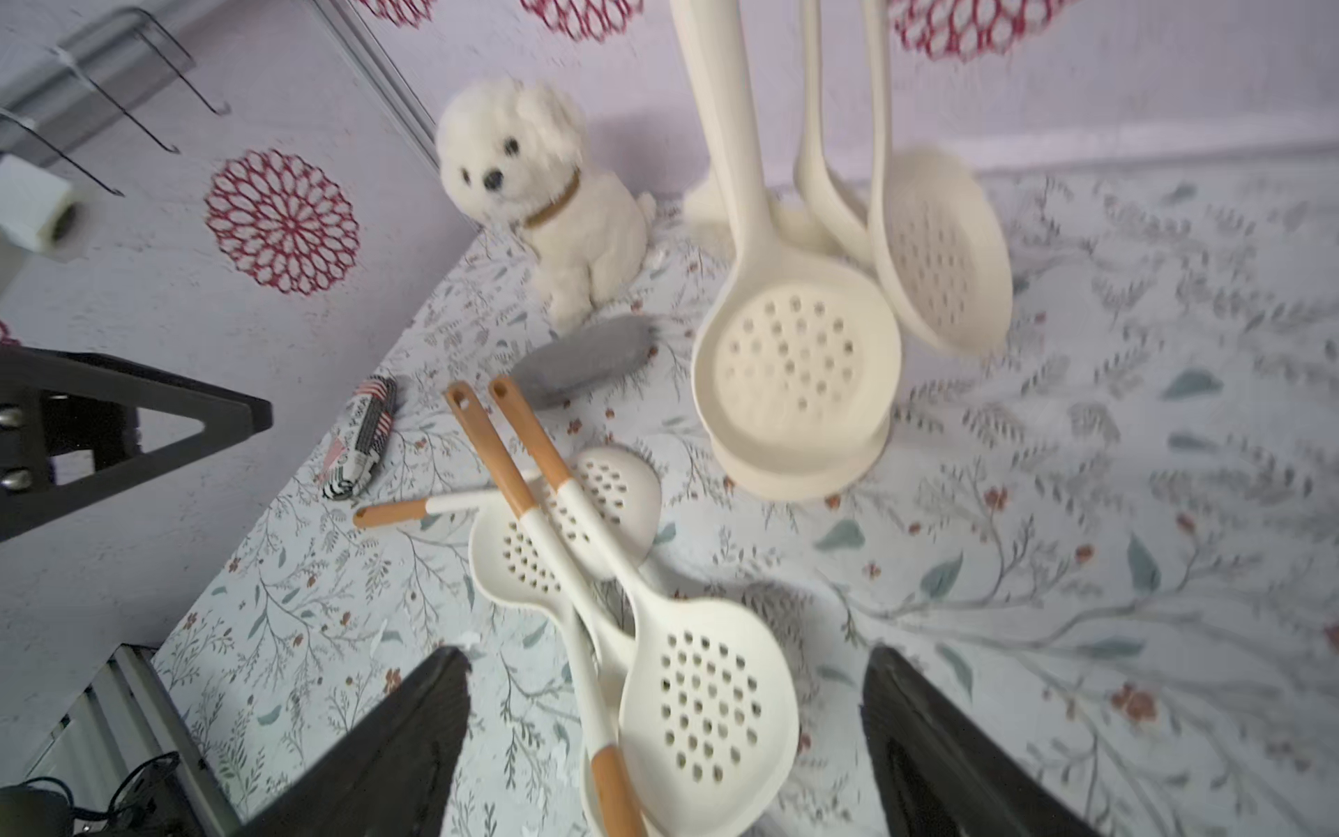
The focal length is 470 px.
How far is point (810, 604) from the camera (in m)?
0.31
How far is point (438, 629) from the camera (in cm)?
40.4
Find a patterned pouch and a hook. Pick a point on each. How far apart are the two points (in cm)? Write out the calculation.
Patterned pouch: pixel (356, 451), depth ≈ 52.7 cm
Hook: pixel (109, 187), depth ≈ 49.7 cm
Gap in the image plane ≈ 36.0 cm
Depth gap = 52.7 − 49.7 = 3.0 cm
Total distance = √(gap in the image plane² + depth gap²) = √(36.0² + 3.0²) = 36.1 cm
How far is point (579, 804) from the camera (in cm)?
29.7
